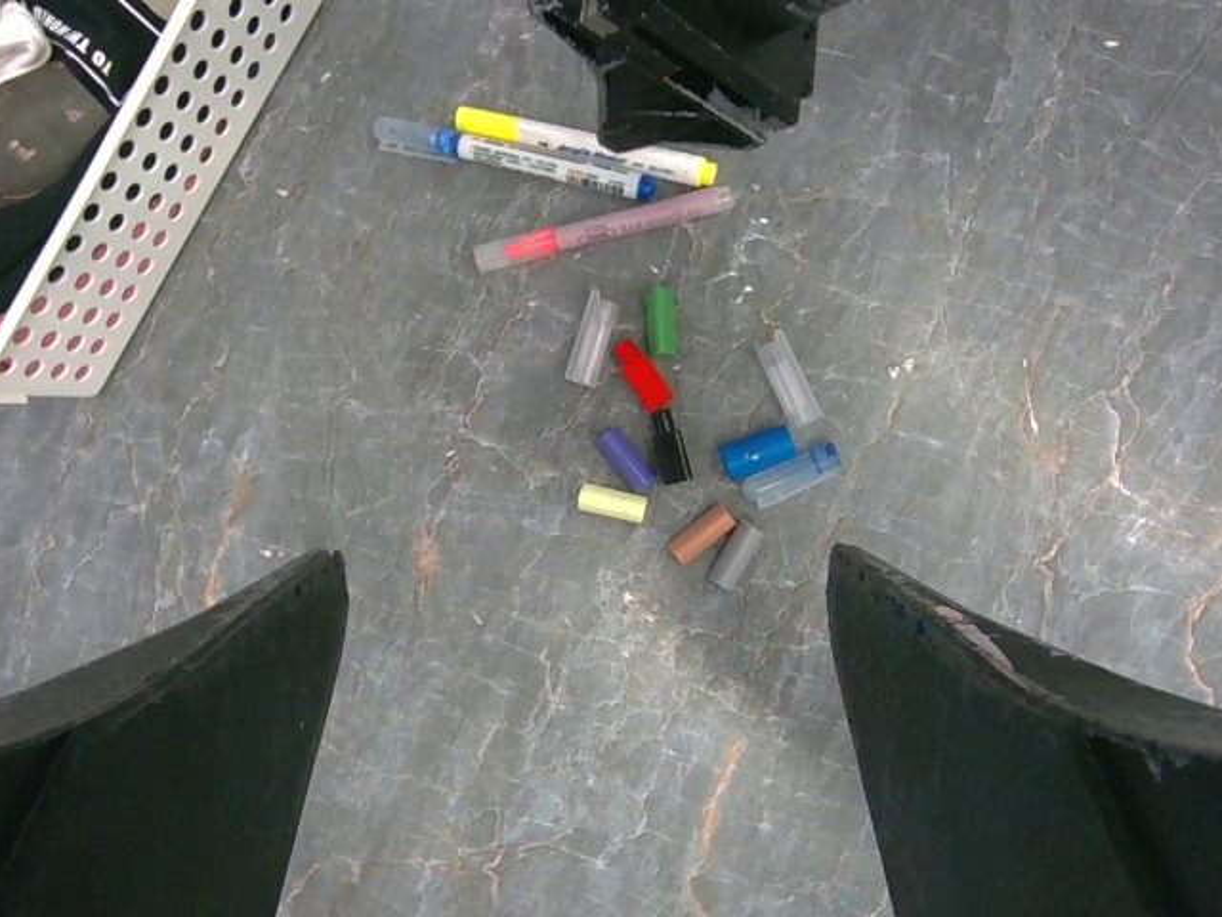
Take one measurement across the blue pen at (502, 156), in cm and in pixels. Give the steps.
Actual span ≈ 13.8 cm
Edges: (374, 131), (655, 186)
Span in pixels = √((655 − 374)² + (186 − 131)²) = 286 px
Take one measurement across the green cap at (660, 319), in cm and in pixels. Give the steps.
Actual span ≈ 3.1 cm
Edges: (658, 285), (663, 355)
Span in pixels = √((663 − 658)² + (355 − 285)²) = 70 px
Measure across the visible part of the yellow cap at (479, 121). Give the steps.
Actual span ≈ 3.0 cm
Edges: (455, 116), (518, 131)
Span in pixels = √((518 − 455)² + (131 − 116)²) = 65 px
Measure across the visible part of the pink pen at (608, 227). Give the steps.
Actual span ≈ 11.9 cm
Edges: (476, 260), (734, 196)
Span in pixels = √((734 − 476)² + (260 − 196)²) = 266 px
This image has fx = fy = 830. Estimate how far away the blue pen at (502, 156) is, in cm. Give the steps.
Distance = focal length × actual span ÷ span in pixels = 830 × 13.8 ÷ 286 = 40.0 cm
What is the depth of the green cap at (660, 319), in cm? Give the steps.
Distance = focal length × actual span ÷ span in pixels = 830 × 3.1 ÷ 70 = 36.8 cm
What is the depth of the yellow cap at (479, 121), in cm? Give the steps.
Distance = focal length × actual span ÷ span in pixels = 830 × 3.0 ÷ 65 = 38.3 cm
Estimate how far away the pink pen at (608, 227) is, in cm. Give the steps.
Distance = focal length × actual span ÷ span in pixels = 830 × 11.9 ÷ 266 = 37.1 cm
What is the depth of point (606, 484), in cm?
38.2
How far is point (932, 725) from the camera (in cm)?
10.2
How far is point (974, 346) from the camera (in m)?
0.361
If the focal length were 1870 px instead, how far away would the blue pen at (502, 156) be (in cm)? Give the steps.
Distance = focal length × actual span ÷ span in pixels = 1870 × 13.8 ÷ 286 = 90.2 cm
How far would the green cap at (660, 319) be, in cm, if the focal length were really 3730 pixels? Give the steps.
Distance = focal length × actual span ÷ span in pixels = 3730 × 3.1 ÷ 70 = 165.2 cm
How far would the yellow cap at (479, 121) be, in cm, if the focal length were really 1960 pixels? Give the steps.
Distance = focal length × actual span ÷ span in pixels = 1960 × 3.0 ÷ 65 = 90.5 cm
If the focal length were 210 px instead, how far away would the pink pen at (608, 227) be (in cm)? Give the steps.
Distance = focal length × actual span ÷ span in pixels = 210 × 11.9 ÷ 266 = 9.4 cm
